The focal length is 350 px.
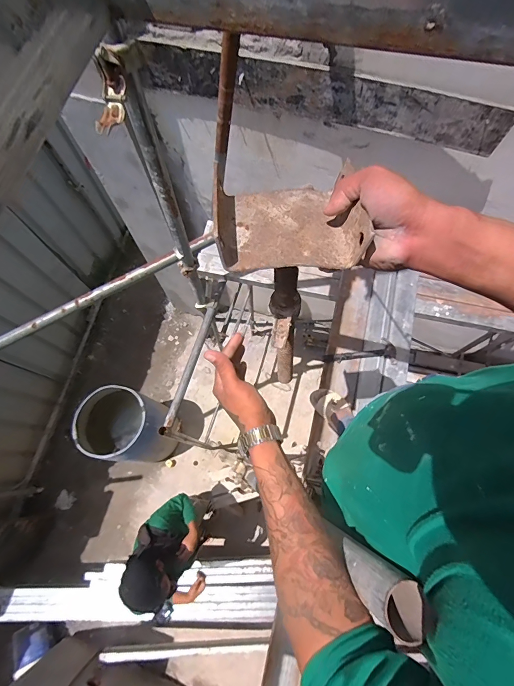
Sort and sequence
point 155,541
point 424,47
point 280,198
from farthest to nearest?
point 155,541
point 280,198
point 424,47

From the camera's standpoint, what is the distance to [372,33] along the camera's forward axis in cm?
30.9

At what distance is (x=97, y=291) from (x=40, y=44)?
3.958 ft

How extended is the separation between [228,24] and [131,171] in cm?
192.2

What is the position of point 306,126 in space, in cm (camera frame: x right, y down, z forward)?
(22.4, -97.3, 155.2)

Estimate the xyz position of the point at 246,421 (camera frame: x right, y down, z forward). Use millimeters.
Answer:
(-14, 102, 450)

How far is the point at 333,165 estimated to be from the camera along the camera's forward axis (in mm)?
1706

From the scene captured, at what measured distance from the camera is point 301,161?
1.735 metres

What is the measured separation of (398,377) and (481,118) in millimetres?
1036

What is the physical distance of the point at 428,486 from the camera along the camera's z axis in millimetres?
290

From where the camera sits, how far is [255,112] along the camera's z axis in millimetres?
1543

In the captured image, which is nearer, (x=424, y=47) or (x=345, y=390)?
(x=424, y=47)

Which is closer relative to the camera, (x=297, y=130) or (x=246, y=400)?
(x=246, y=400)

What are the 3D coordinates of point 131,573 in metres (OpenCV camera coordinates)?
(-0.570, 1.046, 1.572)

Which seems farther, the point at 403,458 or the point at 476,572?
the point at 403,458

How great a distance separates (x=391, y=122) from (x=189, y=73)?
2.832ft

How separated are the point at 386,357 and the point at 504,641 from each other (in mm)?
1479

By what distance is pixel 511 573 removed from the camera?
17.8cm

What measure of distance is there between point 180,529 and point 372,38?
2203mm

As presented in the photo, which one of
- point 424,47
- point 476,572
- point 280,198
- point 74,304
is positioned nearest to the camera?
point 476,572

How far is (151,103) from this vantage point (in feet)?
5.362

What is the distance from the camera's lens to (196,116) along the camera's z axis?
1643 mm

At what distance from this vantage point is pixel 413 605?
32.8 centimetres
